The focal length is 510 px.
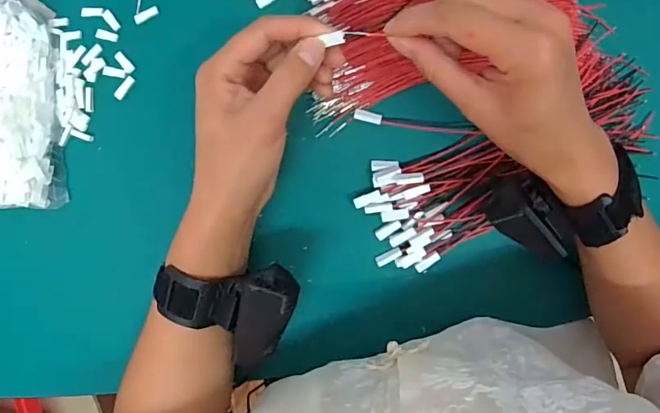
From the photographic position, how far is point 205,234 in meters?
0.294

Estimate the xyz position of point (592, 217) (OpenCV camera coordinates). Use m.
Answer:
(0.151, 0.005, 0.266)

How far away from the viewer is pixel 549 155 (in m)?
0.250

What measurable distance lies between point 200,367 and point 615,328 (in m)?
0.290

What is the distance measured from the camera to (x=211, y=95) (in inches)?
10.89

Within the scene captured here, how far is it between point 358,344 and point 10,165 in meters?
0.301

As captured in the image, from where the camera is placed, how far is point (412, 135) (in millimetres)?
354

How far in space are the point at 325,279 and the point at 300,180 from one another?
0.242 feet

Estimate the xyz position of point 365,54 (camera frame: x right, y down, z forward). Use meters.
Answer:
(0.025, -0.105, 0.343)

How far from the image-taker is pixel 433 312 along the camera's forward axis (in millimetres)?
372

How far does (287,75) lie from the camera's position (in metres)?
0.265

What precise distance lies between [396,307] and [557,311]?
137mm

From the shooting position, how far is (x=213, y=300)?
1.023ft

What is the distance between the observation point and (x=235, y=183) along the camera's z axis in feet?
0.931

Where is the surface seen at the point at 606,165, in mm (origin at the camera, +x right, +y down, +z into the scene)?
(157, -25, 258)

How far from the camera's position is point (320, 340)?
371 millimetres
